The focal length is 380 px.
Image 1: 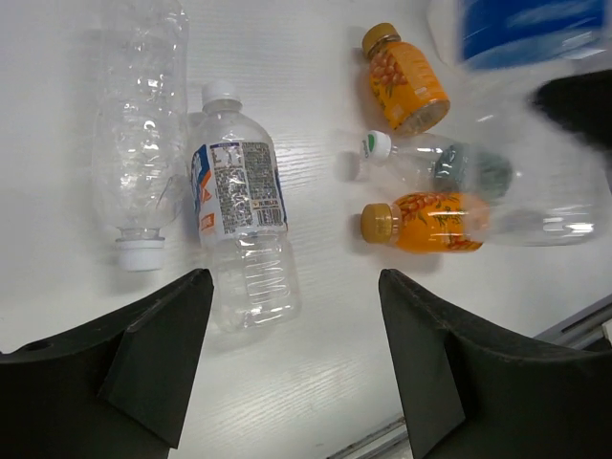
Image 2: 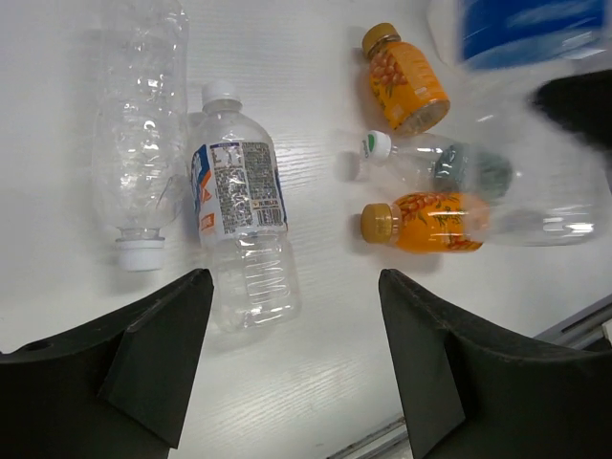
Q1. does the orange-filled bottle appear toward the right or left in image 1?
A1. right

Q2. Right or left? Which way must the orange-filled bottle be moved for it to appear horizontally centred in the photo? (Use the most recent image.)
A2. left

